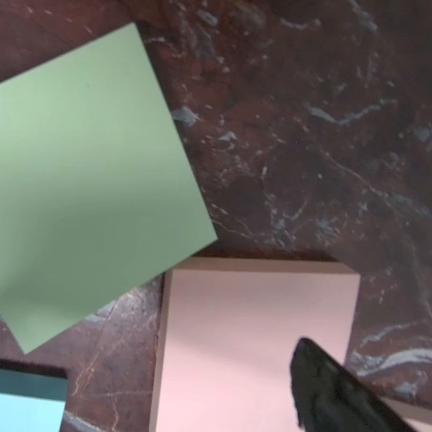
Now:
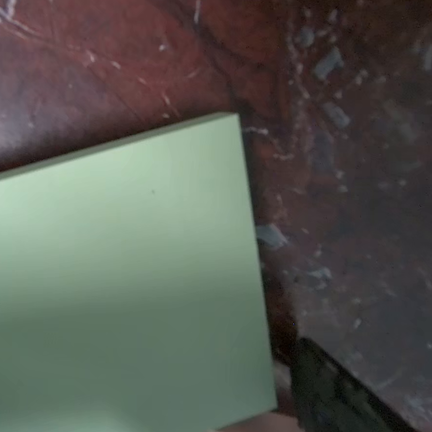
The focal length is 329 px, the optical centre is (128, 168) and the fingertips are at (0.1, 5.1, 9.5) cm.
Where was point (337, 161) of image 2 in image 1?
[216, 51]
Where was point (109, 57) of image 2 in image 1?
[42, 7]
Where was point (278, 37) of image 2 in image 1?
out of view
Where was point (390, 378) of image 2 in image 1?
[300, 208]
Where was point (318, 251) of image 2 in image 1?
[222, 120]
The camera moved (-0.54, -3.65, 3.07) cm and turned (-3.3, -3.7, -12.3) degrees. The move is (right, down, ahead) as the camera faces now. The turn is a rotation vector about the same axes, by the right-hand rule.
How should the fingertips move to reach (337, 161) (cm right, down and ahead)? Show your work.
Same point in image 1: (216, 51)
Lens distortion: small, but non-square pixels can throw off triangulation
Depth by eye ≈ 8.4 cm
Right of the camera = (x − centre x) × depth / focal length = (337 − 128) × 8.4 / 329 = 5.3 cm
Down from the camera = (y − centre y) × depth / focal length = (161 − 168) × 8.4 / 329 = -0.2 cm
Offset = (right, down, depth) − fingertips = (5.3, -0.2, 8.4) − (0.1, 5.1, 9.5) = (5.2, -5.3, -1.1) cm
Between the fingers? no
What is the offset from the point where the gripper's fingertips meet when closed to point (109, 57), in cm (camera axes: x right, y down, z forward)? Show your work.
Same point in image 1: (42, 7)
Lens distortion: small, but non-square pixels can throw off triangulation
Depth by eye ≈ 7.8 cm
Right of the camera ≈ -0.5 cm
Down from the camera ≈ -2.5 cm
Offset = (right, down, depth) − fingertips = (-0.5, -2.5, 7.8) − (0.1, 5.1, 9.5) = (-0.6, -7.6, -1.7) cm
Between the fingers? no
